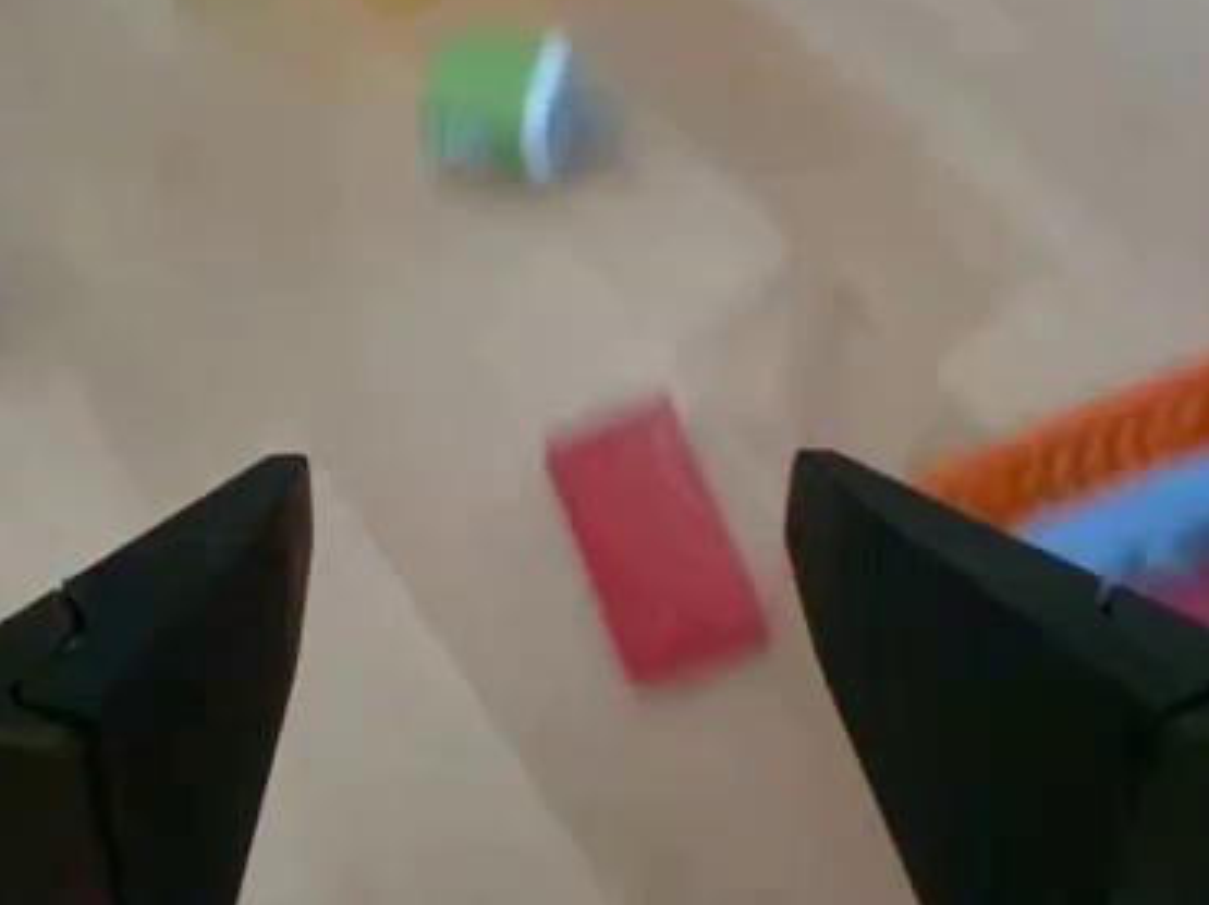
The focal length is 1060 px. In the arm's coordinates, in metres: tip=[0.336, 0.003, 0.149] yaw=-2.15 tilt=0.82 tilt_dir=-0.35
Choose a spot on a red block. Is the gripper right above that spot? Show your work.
Red block: at (658, 540)
Going straight down, the gripper lands at: (662, 671)
Offset right in the picture ≈ 0.001 m
Offset up in the picture ≈ 0.029 m
Picture right, in the arm's axes = (cos(yaw), sin(yaw)) = (cos(-2.15), sin(-2.15)) = (-0.547, -0.837)
Picture up, in the arm's axes = (-sin(yaw), cos(yaw)) = (0.837, -0.547)
Move = offset right * picture right + offset up * picture up = 0.001 * (-0.547, -0.837) + 0.029 * (0.837, -0.547) = (0.024, -0.017) m
Target = tip + move = (0.336, 0.003) + (0.024, -0.017) = (0.360, -0.014) m
Distance to move = sqrt(0.024^2 + (-0.017)^2) = 0.029 m
Lined up (within 0.02 m)? 0.029 >= 0.02, so no
